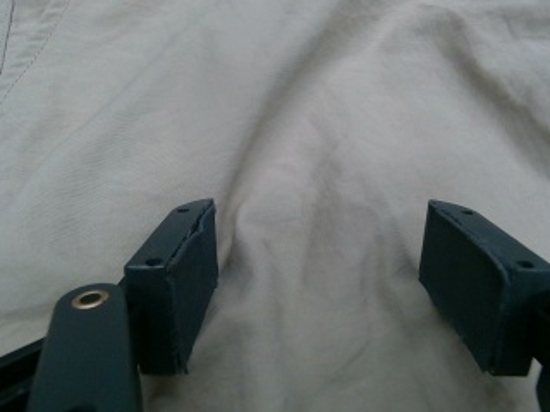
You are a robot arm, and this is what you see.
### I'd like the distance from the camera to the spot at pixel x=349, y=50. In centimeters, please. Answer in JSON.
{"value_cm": 15.8}

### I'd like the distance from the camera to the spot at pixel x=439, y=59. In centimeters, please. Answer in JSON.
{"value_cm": 15.5}

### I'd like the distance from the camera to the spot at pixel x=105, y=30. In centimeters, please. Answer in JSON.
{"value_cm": 16.7}

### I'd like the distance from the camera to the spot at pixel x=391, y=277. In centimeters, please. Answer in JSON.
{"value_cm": 9.8}

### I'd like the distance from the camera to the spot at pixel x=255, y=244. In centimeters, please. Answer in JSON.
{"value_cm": 10.2}

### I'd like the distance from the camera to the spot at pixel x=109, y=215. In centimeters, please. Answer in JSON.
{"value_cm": 10.8}

